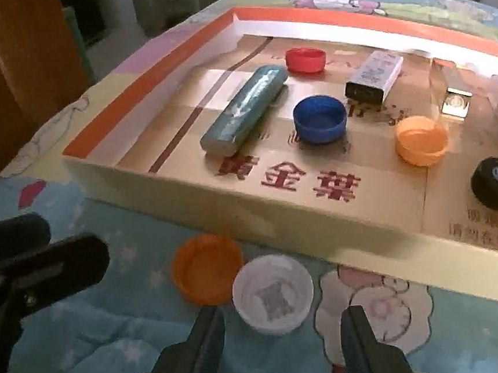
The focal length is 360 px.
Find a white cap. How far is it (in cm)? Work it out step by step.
Location: (273, 293)
Opposite edges: (273, 254), (273, 336)
Size in pixels = 336 - 254 = 82 px
Physical size ~ 3.2 cm
Distance from the camera = focal length * physical size / size in pixels = 360 * 3.2 / 82 = 14.0 cm
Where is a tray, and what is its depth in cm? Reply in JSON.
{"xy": [408, 260], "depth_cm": 13.1}
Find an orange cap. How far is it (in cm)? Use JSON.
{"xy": [208, 269], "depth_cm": 14.3}
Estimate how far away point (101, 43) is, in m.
2.105
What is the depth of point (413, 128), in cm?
18.4
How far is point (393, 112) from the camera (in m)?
0.211
